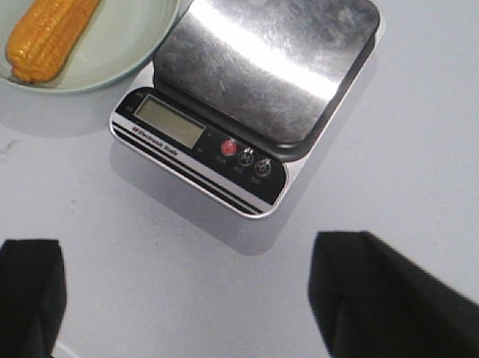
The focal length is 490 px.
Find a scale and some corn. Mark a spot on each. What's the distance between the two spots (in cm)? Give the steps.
Scale: at (231, 106), depth ~ 36.2 cm
Corn: at (41, 41), depth ~ 39.0 cm
Difference across the image ~ 15.6 cm
Depth difference = 39.0 - 36.2 = 2.8 cm
Distance = sqrt(difference across the image**2 + depth difference**2) = sqrt(15.6**2 + 2.8**2) = 15.8 cm
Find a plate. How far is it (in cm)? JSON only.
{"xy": [135, 14], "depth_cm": 44.1}
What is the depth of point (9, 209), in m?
0.386
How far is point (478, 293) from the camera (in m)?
0.333
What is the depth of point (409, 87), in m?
0.397
